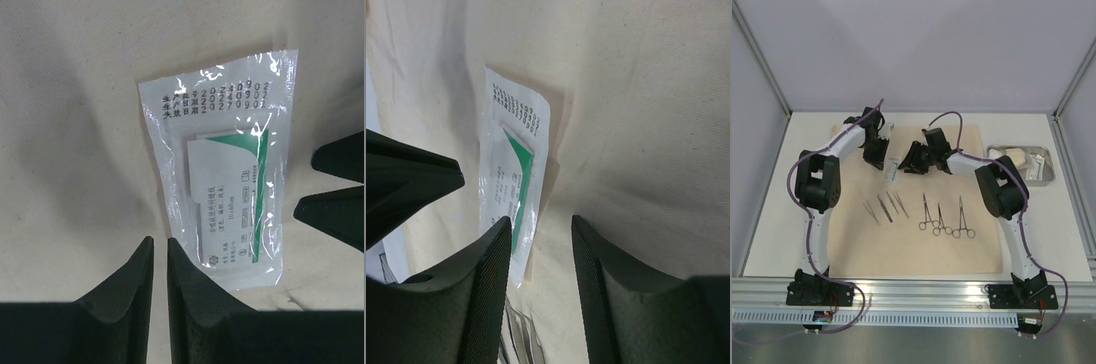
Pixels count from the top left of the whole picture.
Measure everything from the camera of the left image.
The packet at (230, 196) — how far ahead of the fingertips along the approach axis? 2.0 cm ahead.
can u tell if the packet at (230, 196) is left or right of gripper I'd say right.
